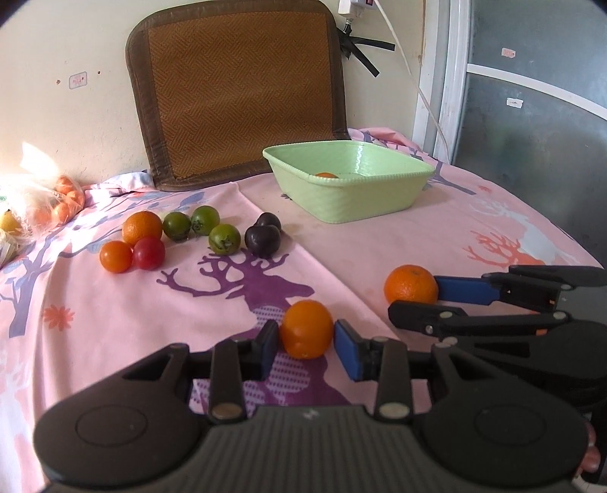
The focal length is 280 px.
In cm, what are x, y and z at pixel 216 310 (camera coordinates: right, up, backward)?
(-6.4, -3.3, -18.3)

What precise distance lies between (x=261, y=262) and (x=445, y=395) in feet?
0.61

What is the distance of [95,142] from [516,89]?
0.81 meters

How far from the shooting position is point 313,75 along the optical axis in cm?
44.4

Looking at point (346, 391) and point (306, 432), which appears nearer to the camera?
point (306, 432)

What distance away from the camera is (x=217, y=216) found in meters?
0.26

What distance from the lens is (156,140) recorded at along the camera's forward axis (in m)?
0.39

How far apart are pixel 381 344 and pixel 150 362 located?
0.08 m

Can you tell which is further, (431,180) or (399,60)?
(399,60)

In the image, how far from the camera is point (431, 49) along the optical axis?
50.9cm

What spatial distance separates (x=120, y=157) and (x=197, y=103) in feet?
0.53

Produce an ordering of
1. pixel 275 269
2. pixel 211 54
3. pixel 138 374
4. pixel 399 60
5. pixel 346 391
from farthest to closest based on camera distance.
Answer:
pixel 399 60 > pixel 211 54 > pixel 275 269 > pixel 346 391 > pixel 138 374

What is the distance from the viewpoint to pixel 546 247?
281mm

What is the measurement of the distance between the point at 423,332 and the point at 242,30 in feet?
1.63

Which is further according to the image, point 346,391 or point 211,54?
point 211,54

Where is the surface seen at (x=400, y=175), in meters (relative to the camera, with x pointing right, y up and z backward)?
(0.090, 0.086, -0.265)

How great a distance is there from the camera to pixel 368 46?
18.68 inches

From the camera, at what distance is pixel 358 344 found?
0.360 feet

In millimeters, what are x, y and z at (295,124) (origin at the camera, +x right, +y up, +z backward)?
(-28, 257, -488)

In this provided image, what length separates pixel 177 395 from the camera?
6.6 cm

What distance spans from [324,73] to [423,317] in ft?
1.61

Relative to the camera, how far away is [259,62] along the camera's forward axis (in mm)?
391

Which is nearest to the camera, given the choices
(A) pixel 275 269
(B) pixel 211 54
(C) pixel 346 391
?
(C) pixel 346 391
